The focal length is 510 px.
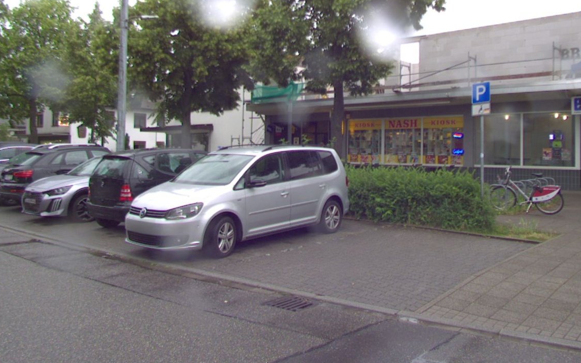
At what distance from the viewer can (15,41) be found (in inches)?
1311

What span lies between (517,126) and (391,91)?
591 cm

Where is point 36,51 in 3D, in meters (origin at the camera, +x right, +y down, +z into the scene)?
(-16.58, -8.31, 33.75)

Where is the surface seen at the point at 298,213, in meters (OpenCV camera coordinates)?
(0.14, 0.52, 8.91)

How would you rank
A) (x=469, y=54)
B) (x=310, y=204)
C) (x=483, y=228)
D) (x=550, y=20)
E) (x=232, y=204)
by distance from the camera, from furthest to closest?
(x=469, y=54) > (x=550, y=20) > (x=483, y=228) > (x=310, y=204) > (x=232, y=204)

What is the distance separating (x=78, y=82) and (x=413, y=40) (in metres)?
18.0

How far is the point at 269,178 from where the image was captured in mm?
10067

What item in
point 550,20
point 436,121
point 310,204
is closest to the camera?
point 310,204

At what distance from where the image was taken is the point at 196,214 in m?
7.51

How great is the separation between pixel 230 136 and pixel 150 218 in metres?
28.7

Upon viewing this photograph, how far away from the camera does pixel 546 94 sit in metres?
17.7

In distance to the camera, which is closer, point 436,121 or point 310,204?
point 310,204

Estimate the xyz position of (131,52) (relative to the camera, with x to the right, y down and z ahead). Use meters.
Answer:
(-6.21, -4.95, 20.12)

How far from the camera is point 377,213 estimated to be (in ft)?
35.9

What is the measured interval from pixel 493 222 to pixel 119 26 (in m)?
19.1

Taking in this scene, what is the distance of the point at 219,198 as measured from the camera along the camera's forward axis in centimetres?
767

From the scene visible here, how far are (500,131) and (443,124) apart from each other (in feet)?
11.1

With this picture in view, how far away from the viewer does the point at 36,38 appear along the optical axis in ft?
111

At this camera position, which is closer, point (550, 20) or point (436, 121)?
point (550, 20)

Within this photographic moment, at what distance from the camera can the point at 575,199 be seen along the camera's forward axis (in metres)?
15.7

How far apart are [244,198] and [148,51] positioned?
14369 mm

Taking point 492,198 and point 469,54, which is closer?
point 492,198

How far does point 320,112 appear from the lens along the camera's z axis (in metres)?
25.2
